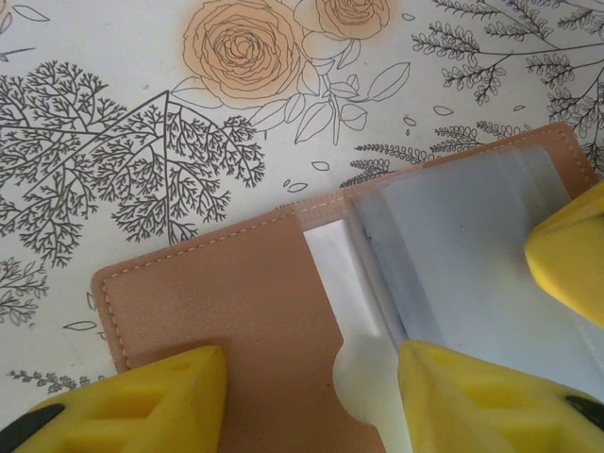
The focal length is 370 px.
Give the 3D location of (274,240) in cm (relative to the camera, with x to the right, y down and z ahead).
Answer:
(-0.9, 0.4, 10.8)

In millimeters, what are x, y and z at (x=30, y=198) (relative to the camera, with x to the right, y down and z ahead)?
(-76, -8, 101)

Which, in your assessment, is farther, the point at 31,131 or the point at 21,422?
the point at 31,131

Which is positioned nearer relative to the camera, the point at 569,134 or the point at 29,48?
the point at 29,48

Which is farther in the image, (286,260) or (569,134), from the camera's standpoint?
(569,134)

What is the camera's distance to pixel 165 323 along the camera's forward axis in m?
0.10

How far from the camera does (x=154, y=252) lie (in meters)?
0.10

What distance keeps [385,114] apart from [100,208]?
92 mm

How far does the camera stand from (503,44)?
0.13 meters

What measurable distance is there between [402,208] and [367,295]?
0.03 m

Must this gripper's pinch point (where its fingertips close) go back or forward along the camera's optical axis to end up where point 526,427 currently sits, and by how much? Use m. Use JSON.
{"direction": "back", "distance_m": 0.036}

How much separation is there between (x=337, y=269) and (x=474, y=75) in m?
0.09

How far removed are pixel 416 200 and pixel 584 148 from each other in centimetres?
6.9

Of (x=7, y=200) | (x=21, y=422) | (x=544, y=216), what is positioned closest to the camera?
(x=21, y=422)

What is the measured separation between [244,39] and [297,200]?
57 mm

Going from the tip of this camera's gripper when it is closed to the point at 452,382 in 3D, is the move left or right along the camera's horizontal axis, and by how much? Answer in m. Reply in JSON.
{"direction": "right", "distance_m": 0.026}

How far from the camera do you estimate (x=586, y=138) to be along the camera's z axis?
0.430 ft

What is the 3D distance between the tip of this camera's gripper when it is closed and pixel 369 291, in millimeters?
28

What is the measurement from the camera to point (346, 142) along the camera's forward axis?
4.63 inches

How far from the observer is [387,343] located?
107 millimetres

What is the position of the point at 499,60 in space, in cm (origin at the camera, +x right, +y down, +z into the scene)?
(7.1, -6.0, 13.2)

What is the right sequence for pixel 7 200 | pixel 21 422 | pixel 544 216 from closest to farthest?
1. pixel 21 422
2. pixel 7 200
3. pixel 544 216

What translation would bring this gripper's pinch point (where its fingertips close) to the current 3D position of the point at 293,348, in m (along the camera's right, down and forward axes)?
(-0.005, 0.000, 0.010)

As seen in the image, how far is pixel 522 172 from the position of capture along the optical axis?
125 mm

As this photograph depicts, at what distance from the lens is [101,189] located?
10.4 centimetres

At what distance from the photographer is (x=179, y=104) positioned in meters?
0.11
